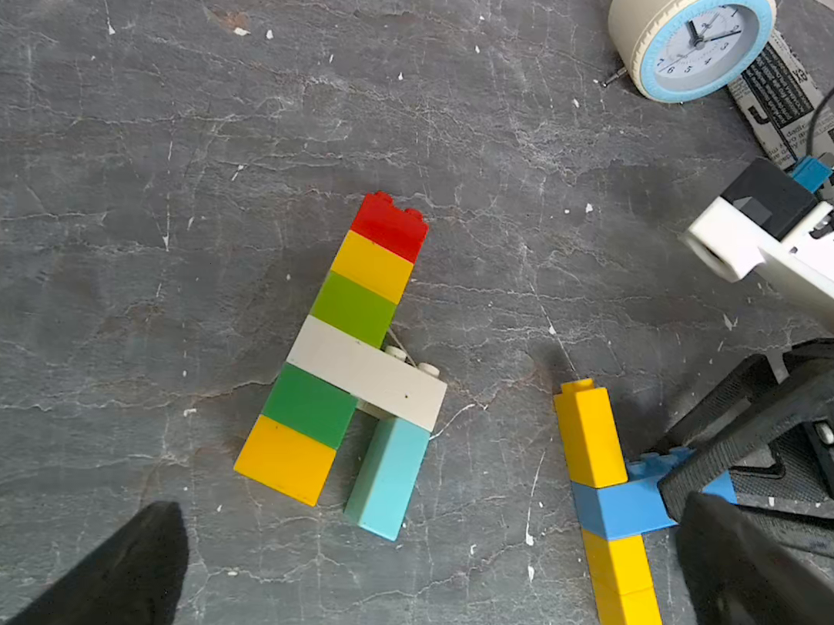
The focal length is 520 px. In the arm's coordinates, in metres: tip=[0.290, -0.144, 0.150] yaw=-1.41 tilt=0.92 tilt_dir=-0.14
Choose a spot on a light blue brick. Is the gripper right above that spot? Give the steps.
Light blue brick: pixel (386, 481)
Going straight down, the gripper lands at: (315, 503)
Offset right in the picture ≈ 0.022 m
Offset up in the picture ≈ 0.008 m
Picture right, in the arm's axes = (cos(yaw), sin(yaw)) = (cos(-1.41), sin(-1.41)) = (0.160, -0.987)
Picture up, in the arm's axes = (-sin(yaw), cos(yaw)) = (0.987, 0.160)
Move = offset right · picture right + offset up · picture up = 0.022 · (0.160, -0.987) + 0.008 · (0.987, 0.160) = (0.011, -0.020) m
Target = tip + move = (0.290, -0.144) + (0.011, -0.020) = (0.301, -0.164) m
Distance to move = √(0.011² + (-0.020)²) = 0.023 m
Lined up (within 0.02 m)? 0.023 ≥ 0.02, so no
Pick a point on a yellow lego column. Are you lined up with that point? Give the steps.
Yellow lego column: pixel (592, 433)
Going straight down, the gripper lands at: (315, 503)
Offset right in the picture ≈ 0.120 m
Offset up in the picture ≈ 0.026 m
Picture right, in the arm's axes = (cos(yaw), sin(yaw)) = (cos(-1.41), sin(-1.41)) = (0.160, -0.987)
Picture up, in the arm's axes = (-sin(yaw), cos(yaw)) = (0.987, 0.160)
Move = offset right · picture right + offset up · picture up = 0.120 · (0.160, -0.987) + 0.026 · (0.987, 0.160) = (0.045, -0.114) m
Target = tip + move = (0.290, -0.144) + (0.045, -0.114) = (0.335, -0.258) m
Distance to move = √(0.045² + (-0.114)²) = 0.123 m
Lined up (within 0.02 m)? 0.123 ≥ 0.02, so no
